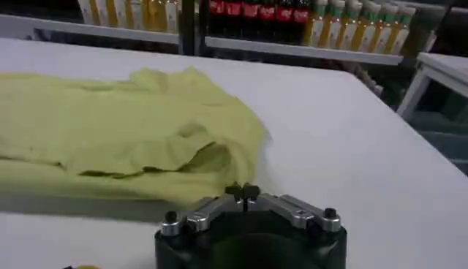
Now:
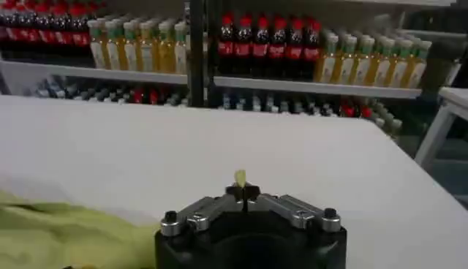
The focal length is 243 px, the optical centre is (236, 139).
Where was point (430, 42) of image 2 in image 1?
[414, 9]
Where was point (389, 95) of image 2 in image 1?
[373, 61]
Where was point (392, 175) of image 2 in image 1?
[362, 111]
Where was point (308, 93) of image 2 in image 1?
[297, 57]
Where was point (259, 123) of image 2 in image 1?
[248, 70]
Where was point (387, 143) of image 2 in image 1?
[362, 90]
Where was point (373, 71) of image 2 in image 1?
[359, 36]
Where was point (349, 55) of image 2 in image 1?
[337, 19]
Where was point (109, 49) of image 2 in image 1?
[97, 3]
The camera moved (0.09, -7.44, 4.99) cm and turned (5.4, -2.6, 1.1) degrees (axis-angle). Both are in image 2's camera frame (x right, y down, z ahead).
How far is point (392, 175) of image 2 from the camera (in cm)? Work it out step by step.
Match in image 1: (362, 111)
Lens distortion: small
Corrected for the turn = (362, 111) rotated by (-5.4, 2.6, -1.1) degrees = (375, 131)
Parallax in y = 131 - 175 = -44 px
Pixels from centre = 131 - 139 = -8 px
Depth = (focal length * move down - pixels from centre * move ahead) / parallax = (243 * (-7.44) - (-8) * 4.99) / (-44) = (-1807.92 - (-39.92)) / (-44) = -1768 / (-44) = 40.2 cm
